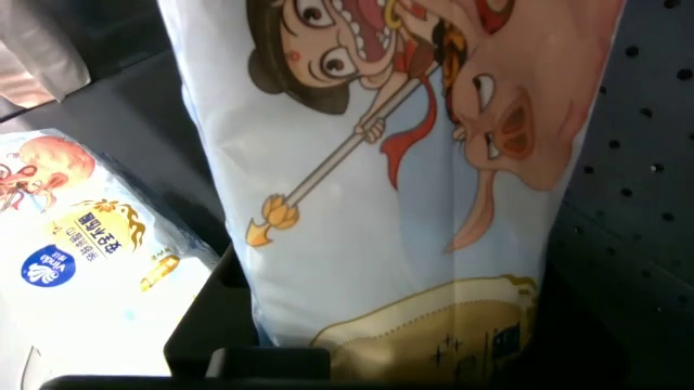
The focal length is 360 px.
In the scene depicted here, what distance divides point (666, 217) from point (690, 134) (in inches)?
2.29

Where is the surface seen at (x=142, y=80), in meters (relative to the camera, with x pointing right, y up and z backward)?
(-0.219, 0.121, -0.381)

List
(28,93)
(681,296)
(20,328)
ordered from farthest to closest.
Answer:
(28,93) → (681,296) → (20,328)

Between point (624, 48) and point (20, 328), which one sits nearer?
point (20, 328)

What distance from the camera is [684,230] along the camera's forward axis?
8.71 inches

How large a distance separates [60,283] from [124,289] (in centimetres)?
2.9

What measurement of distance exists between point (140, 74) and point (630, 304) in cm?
50.9

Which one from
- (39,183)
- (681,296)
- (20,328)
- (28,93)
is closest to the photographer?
(20,328)

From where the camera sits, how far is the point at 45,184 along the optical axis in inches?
7.32

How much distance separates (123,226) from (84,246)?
18 millimetres

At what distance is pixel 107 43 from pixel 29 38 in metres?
0.087

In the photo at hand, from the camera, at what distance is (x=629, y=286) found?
0.264 meters

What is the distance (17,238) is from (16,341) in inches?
1.96

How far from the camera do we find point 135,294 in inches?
6.02

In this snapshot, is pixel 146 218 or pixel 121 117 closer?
pixel 146 218

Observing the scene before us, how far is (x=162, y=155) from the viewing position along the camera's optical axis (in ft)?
1.062

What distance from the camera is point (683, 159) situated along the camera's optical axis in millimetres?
203

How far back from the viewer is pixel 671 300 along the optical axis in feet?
0.816

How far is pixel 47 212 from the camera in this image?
176 mm

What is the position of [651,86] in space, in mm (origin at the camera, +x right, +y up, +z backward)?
(169, 59, -194)

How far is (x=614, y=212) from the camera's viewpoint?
0.802 feet

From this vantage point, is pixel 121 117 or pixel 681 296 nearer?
pixel 681 296

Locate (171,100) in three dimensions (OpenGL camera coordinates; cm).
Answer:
(-17.8, 9.5, -36.3)
